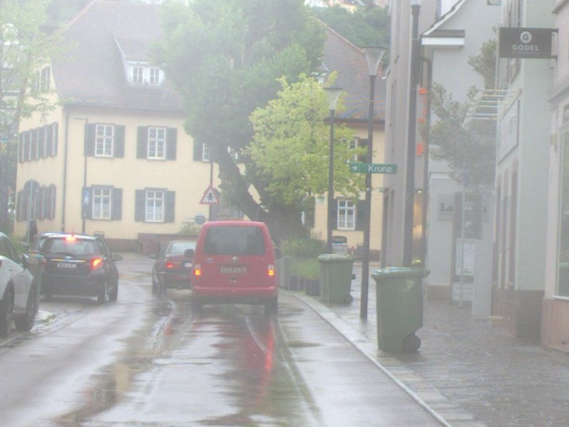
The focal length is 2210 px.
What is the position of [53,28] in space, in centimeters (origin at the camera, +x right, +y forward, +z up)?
(-418, 4000, 331)

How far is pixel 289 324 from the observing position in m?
43.3

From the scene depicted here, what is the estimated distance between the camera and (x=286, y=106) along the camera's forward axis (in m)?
63.8

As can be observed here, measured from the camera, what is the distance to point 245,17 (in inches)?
2764

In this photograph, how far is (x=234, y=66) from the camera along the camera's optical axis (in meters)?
69.8

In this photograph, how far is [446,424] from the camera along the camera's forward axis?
18045 mm

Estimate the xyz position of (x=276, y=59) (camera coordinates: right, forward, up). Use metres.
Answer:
(-0.27, 75.69, 5.23)

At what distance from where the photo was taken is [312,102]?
63457 mm

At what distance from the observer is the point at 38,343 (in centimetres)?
2967

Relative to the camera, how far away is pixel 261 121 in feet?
229

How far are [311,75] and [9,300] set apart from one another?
3870cm

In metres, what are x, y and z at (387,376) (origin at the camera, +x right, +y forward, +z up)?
(1.10, 23.64, -1.74)

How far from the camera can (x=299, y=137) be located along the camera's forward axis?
205ft
